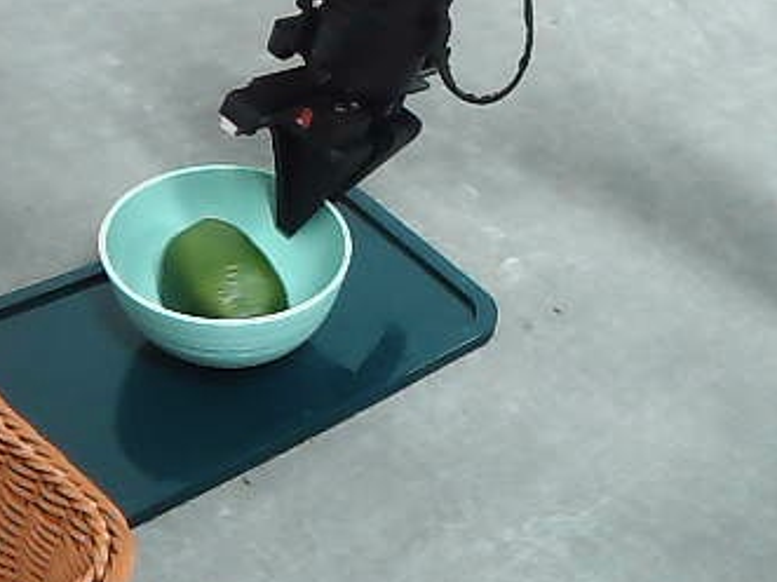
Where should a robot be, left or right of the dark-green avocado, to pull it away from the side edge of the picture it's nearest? right
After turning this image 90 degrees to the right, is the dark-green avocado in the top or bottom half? top
